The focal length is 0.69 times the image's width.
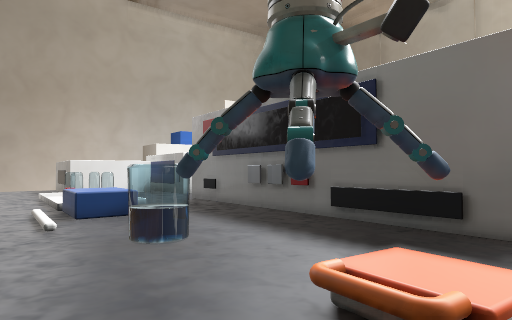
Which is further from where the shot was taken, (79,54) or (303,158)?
(79,54)

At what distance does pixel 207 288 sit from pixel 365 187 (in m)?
0.559

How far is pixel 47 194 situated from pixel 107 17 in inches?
159.75

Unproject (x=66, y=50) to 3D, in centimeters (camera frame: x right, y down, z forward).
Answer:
(-244.5, -141.3, 458.5)

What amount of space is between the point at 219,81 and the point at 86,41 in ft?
6.722

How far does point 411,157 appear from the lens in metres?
0.270

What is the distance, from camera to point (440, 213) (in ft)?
2.243

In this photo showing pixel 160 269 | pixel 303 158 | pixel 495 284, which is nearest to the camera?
pixel 303 158

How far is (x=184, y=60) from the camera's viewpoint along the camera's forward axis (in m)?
5.553

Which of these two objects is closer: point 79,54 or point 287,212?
point 287,212

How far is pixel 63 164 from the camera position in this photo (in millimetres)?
2003

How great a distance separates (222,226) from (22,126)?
4482mm

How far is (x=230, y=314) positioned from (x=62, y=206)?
37.29 inches

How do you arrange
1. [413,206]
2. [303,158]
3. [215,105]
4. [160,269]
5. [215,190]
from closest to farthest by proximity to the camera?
[303,158] < [160,269] < [413,206] < [215,190] < [215,105]

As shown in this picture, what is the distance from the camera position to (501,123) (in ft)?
2.000

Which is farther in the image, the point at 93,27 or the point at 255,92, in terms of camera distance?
the point at 93,27

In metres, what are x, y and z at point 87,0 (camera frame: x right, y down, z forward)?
(-2.252, -2.132, 4.749)

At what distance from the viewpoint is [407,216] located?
747 millimetres

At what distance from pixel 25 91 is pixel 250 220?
14.868 feet

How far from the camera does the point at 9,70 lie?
4.222 meters

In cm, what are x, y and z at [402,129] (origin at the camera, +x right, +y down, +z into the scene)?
(10.9, -2.3, 26.3)

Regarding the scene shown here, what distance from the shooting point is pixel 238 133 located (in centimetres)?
125.7

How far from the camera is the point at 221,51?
19.532ft
